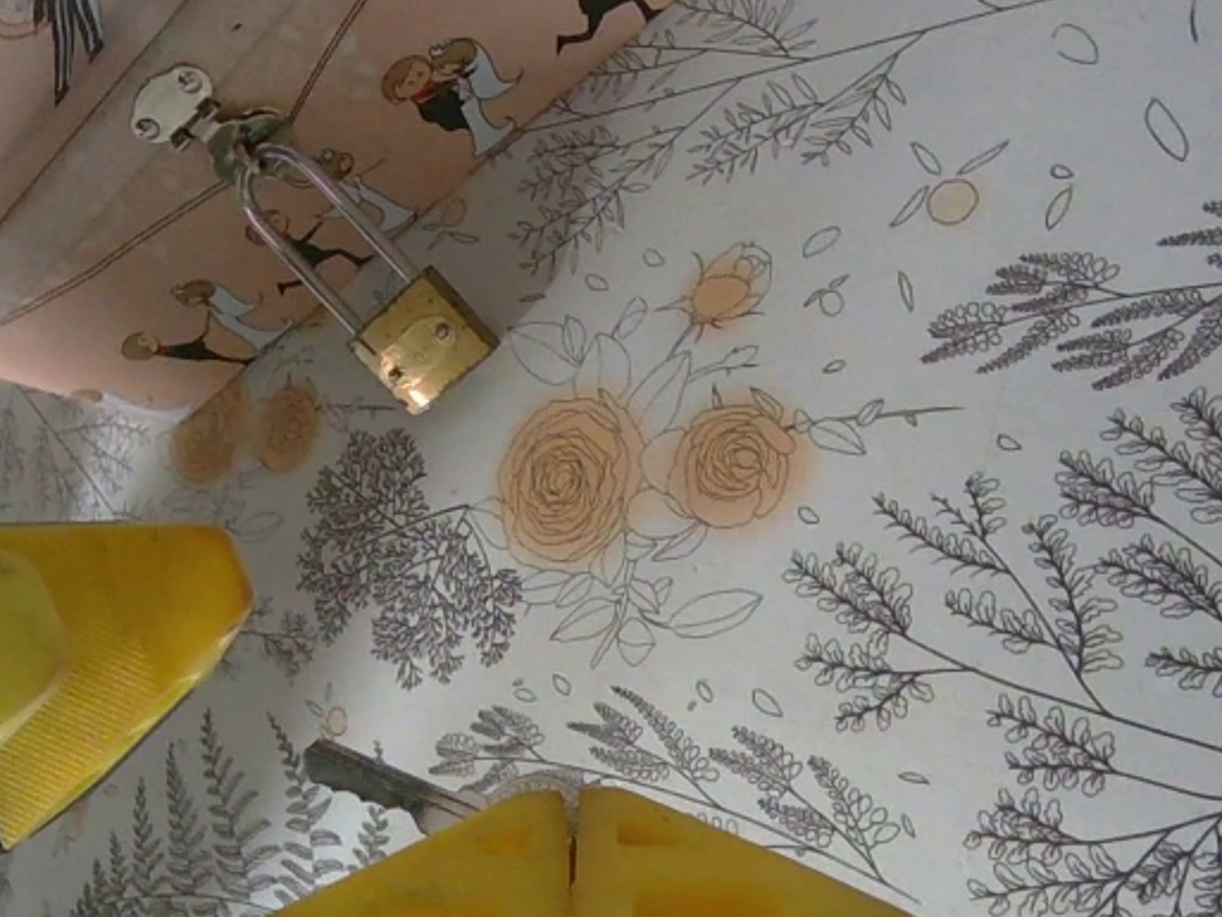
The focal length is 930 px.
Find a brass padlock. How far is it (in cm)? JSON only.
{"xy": [425, 339], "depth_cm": 22.5}
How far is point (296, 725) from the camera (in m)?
0.252
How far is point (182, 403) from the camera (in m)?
0.303
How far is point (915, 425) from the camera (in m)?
0.172
